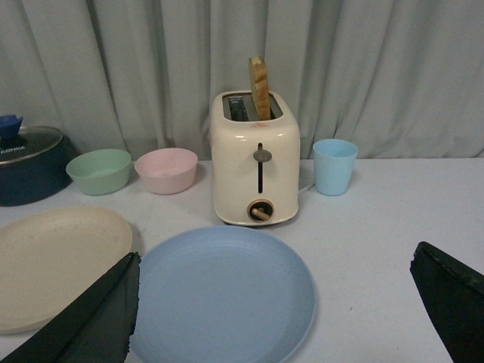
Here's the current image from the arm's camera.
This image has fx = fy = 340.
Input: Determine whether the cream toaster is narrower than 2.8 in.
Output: no
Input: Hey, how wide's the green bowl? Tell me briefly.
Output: The green bowl: about 4.4 in.
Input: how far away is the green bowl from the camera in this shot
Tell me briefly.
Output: It's about 26.3 in away.
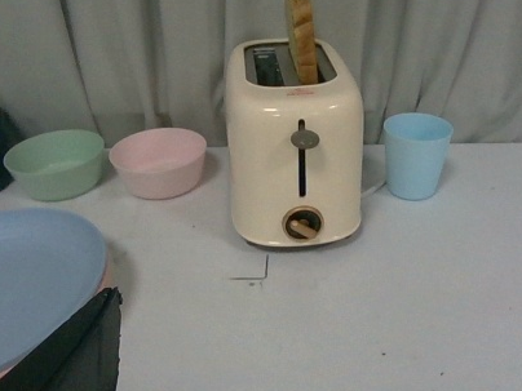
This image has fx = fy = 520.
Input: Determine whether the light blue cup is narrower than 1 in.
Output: no
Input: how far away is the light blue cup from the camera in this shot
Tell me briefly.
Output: It's about 22.0 in away.
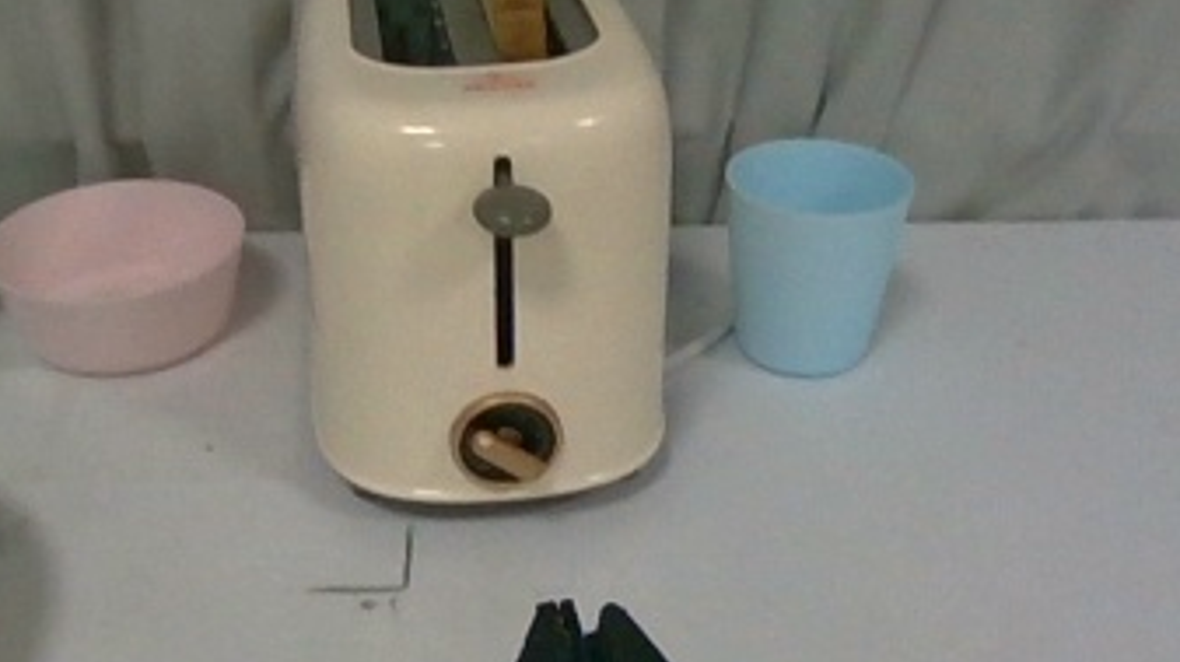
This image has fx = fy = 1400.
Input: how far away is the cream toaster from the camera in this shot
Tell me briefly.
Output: It's about 17.2 in away.
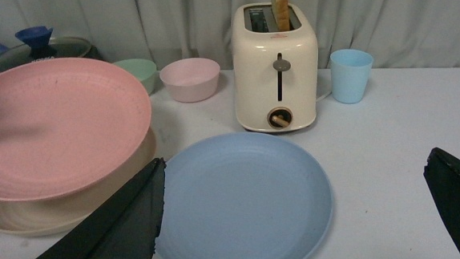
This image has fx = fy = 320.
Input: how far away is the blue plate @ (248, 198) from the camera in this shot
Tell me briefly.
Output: It's about 16.0 in away.
